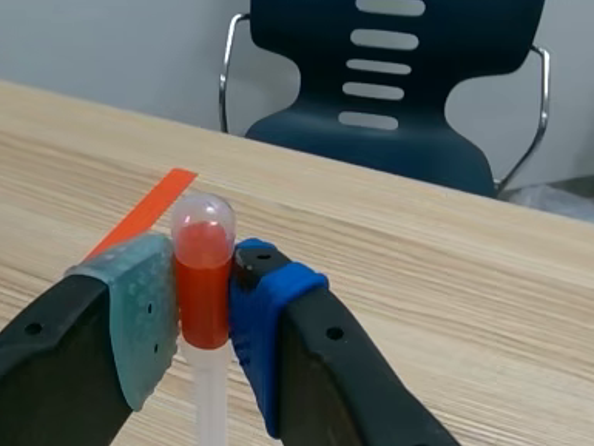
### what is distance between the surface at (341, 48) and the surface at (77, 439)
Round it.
approx 100 cm

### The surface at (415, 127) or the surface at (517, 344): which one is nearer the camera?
Closer: the surface at (517, 344)

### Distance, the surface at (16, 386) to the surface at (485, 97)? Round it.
It comes to 138 cm.

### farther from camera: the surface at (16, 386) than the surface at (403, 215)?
no

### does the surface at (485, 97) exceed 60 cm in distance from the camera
yes

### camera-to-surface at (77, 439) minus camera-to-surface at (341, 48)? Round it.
Depth difference is -94 cm.

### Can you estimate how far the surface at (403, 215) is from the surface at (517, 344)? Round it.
About 12 cm apart.

